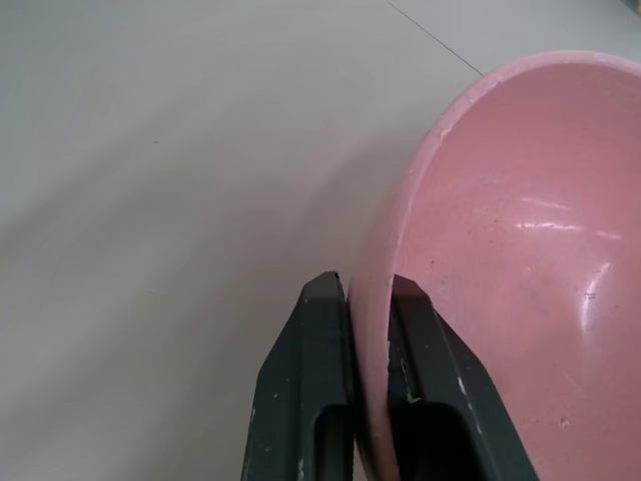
Input: Report the depth value at the spot at (463, 308). Answer in centimetres. No need to be exact. Spell it out.
Output: Twelve centimetres
Input: What's the distance to the spot at (553, 430) from the camera position? Answer in centimetres. No need to be exact. Spell it out.
Output: Twelve centimetres
Input: How much distance separates the camera from the pink bowl at (521, 252)? Answer in centimetres. No need to be exact. Spell it out.
Output: Thirteen centimetres
Input: Tell me the distance from the viewpoint to the spot at (298, 307). Answer in centimetres. No need to be exact. Spell it out.
Output: Seven centimetres
Input: Which of these is closer to the viewer: the spot at (576, 279) or the spot at (583, 69)?
Output: The spot at (583, 69)
Input: what depth is the spot at (525, 219) at
Answer in centimetres. No need to be exact. Spell it out.
Output: Thirteen centimetres
Input: what's the real distance the spot at (298, 307) to the pink bowl at (521, 252)
Answer in centimetres. No need to be exact. Spell it out.
Output: Nine centimetres
Input: how far is the spot at (576, 279) from the spot at (553, 430) in real life
Answer in centimetres. No need to be exact. Spell it out.
Output: Five centimetres
